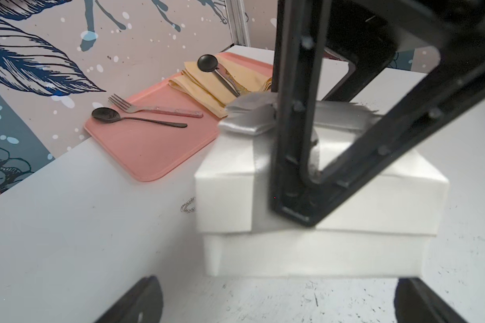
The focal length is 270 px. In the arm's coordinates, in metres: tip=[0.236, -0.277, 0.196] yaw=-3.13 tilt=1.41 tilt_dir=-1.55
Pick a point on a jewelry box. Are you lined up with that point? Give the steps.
Jewelry box: pixel (228, 198)
Where the gripper would land if it went straight down: (277, 286)
Offset right in the picture ~ -0.009 m
Offset up in the picture ~ 0.003 m
Picture right, in the arm's axes = (cos(yaw), sin(yaw)) = (cos(-3.13), sin(-3.13)) = (-1.000, -0.012)
Picture up, in the arm's axes = (-sin(yaw), cos(yaw)) = (0.012, -1.000)
Move = offset right * picture right + offset up * picture up = -0.009 * (-1.000, -0.012) + 0.003 * (0.012, -1.000) = (0.009, -0.003) m
Target = tip + move = (0.236, -0.277) + (0.009, -0.003) = (0.245, -0.280) m
Length of the move = sqrt(0.009**2 + (-0.003)**2) = 0.009 m
Lined up (within 0.02 m)? 0.009 < 0.02, so yes
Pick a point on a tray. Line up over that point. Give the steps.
Tray: pixel (152, 144)
Where the gripper would land if it went straight down: (277, 286)
Offset right in the picture ~ -0.240 m
Offset up in the picture ~ 0.329 m
Picture right, in the arm's axes = (cos(yaw), sin(yaw)) = (cos(-3.13), sin(-3.13)) = (-1.000, -0.012)
Picture up, in the arm's axes = (-sin(yaw), cos(yaw)) = (0.012, -1.000)
Move = offset right * picture right + offset up * picture up = -0.240 * (-1.000, -0.012) + 0.329 * (0.012, -1.000) = (0.244, -0.326) m
Target = tip + move = (0.236, -0.277) + (0.244, -0.326) = (0.480, -0.603) m
Length of the move = sqrt(0.244**2 + (-0.326)**2) = 0.407 m
Lined up before the move (within 0.02 m)? 0.407 >= 0.02, so no
